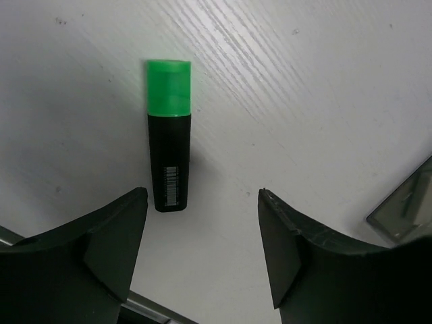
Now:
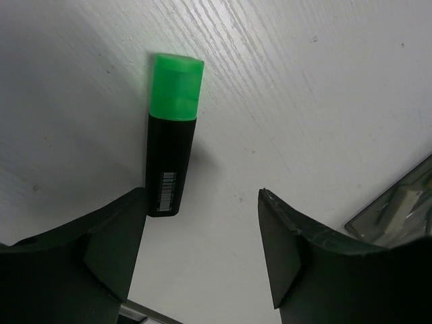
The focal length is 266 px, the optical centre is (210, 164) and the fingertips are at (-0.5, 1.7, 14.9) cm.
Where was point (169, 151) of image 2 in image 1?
[168, 146]
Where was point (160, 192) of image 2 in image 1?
[166, 186]
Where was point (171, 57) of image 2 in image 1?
[161, 61]
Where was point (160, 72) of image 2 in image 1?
[152, 75]
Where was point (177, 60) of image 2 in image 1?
[166, 63]
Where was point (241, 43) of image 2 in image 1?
[225, 43]
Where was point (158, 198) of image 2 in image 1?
[164, 193]
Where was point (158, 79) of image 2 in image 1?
[151, 81]
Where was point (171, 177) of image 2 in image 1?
[174, 171]
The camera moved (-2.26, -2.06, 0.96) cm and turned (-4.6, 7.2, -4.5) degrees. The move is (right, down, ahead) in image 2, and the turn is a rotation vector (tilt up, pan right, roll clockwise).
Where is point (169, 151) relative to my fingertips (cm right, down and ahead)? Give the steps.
Match in image 1: (168, 146)
Lens distortion: small
With the camera's turn undone = (168, 146) rotated by (4.6, -7.2, 4.5) degrees = (135, 119)
Parallax in x = 135 − 169 = -34 px
Pixels from centre = 135 − 210 = -75 px
Depth = (focal length × move right − pixels from centre × move ahead) / parallax = (266 × (-2.26) − (-75) × 0.96) / (-34) = (-601.16 − (-72)) / (-34) = -529.16 / (-34) = 15.6 cm
Right of the camera = (x − centre x) × depth / focal length = (169 − 210) × 15.6 / 266 = -2.4 cm
Down from the camera = (y − centre y) × depth / focal length = (151 − 164) × 15.6 / 266 = -0.8 cm
From the fingertips = (right, down, depth) − fingertips = (-2.4, -0.8, 15.6) − (-0.5, 1.7, 14.9) = (-1.9, -2.5, 0.7) cm
Between the fingers? no
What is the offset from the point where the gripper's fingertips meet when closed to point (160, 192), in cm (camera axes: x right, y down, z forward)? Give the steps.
Match in image 1: (166, 186)
Lens distortion: small
With the camera's turn undone = (166, 186) rotated by (4.6, -7.2, 4.5) degrees = (130, 160)
Parallax in y = 160 − 192 = -32 px
Pixels from centre = 160 − 164 = -4 px
Depth = (focal length × move down − pixels from centre × move ahead) / parallax = (266 × (-2.06) − (-4) × 0.96) / (-32) = (-547.96 − (-3.84)) / (-32) = -544.12 / (-32) = 17.0 cm
Right of the camera = (x − centre x) × depth / focal length = (160 − 210) × 17.0 / 266 = -3.2 cm
Down from the camera = (y − centre y) × depth / focal length = (192 − 164) × 17.0 / 266 = 1.8 cm
From the fingertips = (right, down, depth) − fingertips = (-3.2, 1.8, 17.0) − (-0.5, 1.7, 14.9) = (-2.7, 0.1, 2.1) cm
Between the fingers? maybe
